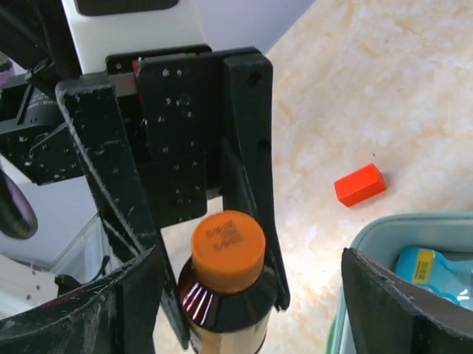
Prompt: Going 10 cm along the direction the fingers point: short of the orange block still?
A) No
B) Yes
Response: B)

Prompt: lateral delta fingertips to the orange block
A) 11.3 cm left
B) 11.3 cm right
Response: B)

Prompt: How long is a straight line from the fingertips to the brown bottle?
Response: 1.8 cm.

